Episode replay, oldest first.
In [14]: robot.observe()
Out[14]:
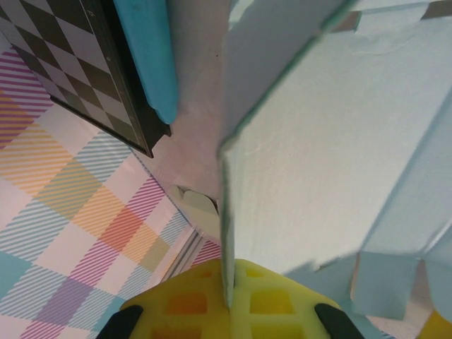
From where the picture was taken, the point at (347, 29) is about ninety-one millimetres away.
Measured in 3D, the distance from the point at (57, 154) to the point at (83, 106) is one hundred forty-three millimetres.
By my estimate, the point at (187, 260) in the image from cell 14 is eight hundred sixty-nine millimetres from the camera.
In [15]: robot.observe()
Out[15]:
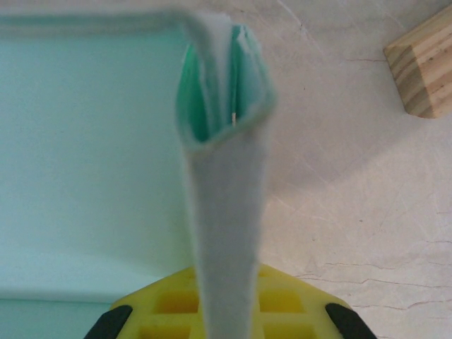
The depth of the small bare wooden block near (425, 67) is eighty-nine millimetres.
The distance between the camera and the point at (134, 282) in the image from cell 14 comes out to seven hundred thirty millimetres.
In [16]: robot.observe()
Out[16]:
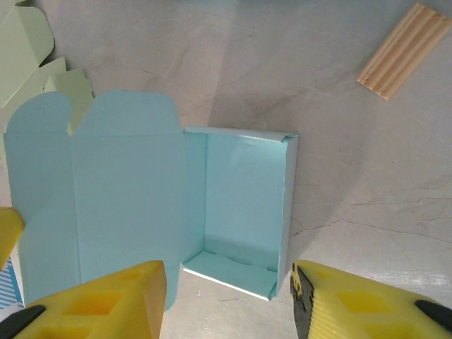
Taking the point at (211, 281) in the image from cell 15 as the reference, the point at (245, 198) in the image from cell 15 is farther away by thirty-one millimetres.
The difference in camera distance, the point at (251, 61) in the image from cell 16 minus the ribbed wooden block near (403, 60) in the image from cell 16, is seventy-one millimetres.
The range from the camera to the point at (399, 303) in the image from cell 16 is sixty-three millimetres.
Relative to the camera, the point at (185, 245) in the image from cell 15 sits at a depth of one hundred twenty-two millimetres.
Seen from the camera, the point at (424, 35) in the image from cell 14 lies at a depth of ninety-two millimetres.
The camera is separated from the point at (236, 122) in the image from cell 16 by two hundred eighty-six millimetres.
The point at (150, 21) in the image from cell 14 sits one hundred eighty-five millimetres from the camera.
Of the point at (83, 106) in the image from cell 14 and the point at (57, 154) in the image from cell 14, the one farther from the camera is the point at (57, 154) in the image from cell 14.
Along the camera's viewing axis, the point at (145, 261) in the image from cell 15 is one hundred twenty-five millimetres out.
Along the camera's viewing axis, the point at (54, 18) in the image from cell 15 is eighty-seven millimetres out.
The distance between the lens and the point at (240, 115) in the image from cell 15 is one hundred millimetres.
